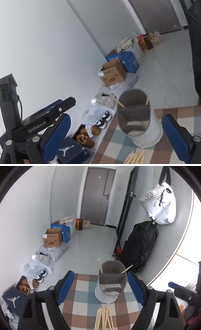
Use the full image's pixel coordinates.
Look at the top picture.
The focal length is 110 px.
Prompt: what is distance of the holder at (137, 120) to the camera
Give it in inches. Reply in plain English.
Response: Relative to the camera, the holder at (137, 120) sits at a depth of 13.1 in.

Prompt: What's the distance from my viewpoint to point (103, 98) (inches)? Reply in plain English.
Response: The range from the camera to point (103, 98) is 51.3 in.

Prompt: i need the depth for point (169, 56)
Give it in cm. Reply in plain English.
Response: Along the camera's viewing axis, point (169, 56) is 130.3 cm out.

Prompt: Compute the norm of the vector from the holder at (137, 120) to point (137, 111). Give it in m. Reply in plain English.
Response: The segment joining the holder at (137, 120) and point (137, 111) has a length of 0.048 m.

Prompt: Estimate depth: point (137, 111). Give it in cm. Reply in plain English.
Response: The z-distance from the camera to point (137, 111) is 30.2 cm.

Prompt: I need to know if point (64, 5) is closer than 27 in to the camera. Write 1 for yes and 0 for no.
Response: 0

